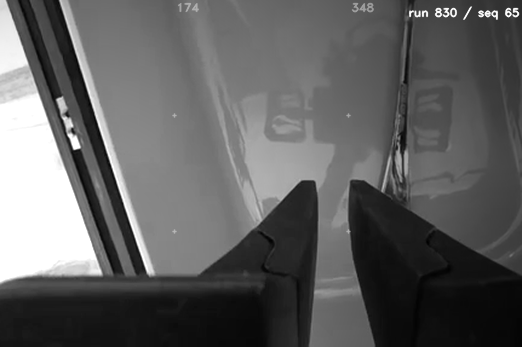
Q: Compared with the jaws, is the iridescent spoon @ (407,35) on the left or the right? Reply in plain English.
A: Confirmed: right.
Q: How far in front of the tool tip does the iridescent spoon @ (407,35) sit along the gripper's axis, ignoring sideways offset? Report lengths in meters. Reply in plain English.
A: About 0.090 metres.
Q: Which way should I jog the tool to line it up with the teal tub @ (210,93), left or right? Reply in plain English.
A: Left.
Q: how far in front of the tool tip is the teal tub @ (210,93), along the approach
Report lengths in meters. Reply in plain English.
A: Around 0.096 metres to go.
